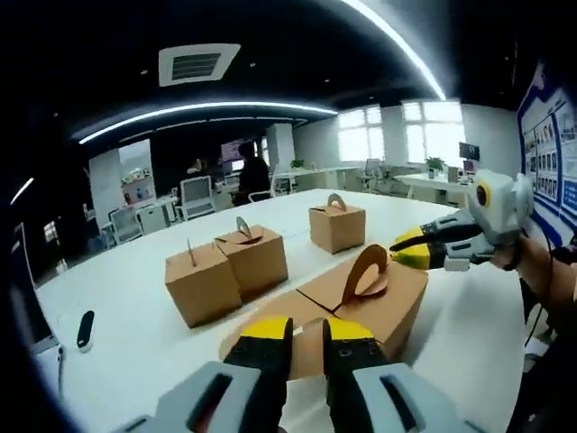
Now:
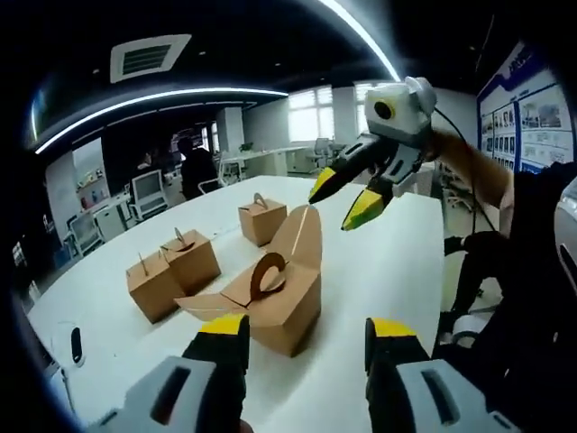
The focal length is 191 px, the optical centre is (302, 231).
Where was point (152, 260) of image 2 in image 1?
[203, 251]
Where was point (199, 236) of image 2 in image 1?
[267, 231]
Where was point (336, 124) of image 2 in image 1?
[386, 145]
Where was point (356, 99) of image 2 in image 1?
[404, 119]
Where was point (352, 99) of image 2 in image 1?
[400, 119]
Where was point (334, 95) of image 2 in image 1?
[383, 114]
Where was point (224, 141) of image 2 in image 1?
[274, 156]
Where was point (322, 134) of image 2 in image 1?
[372, 155]
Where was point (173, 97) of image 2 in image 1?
[224, 108]
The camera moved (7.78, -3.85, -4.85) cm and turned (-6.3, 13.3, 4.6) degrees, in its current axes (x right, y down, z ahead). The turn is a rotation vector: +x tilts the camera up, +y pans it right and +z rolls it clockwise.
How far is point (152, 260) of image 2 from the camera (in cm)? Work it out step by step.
Same point in image 1: (203, 251)
Lens distortion: too large to triangulate
Depth: about 28.1 cm
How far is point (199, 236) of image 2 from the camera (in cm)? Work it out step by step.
Same point in image 1: (267, 231)
Lens distortion: too large to triangulate
Depth: about 35.3 cm
